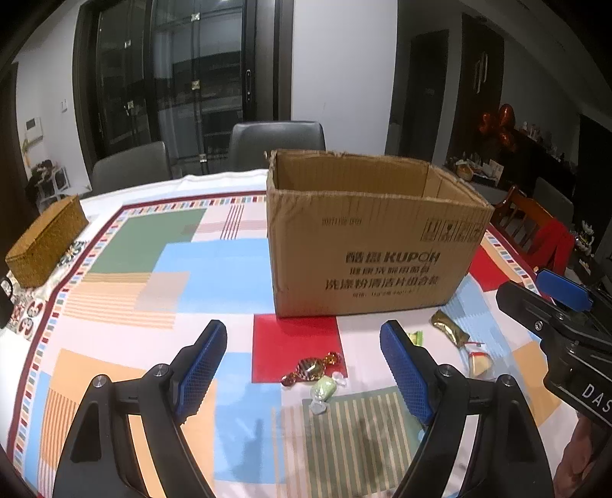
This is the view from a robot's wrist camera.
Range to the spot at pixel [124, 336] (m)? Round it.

0.23 metres

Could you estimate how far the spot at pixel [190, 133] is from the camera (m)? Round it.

1.25 metres

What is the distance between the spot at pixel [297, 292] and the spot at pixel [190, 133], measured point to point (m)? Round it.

1.52 metres

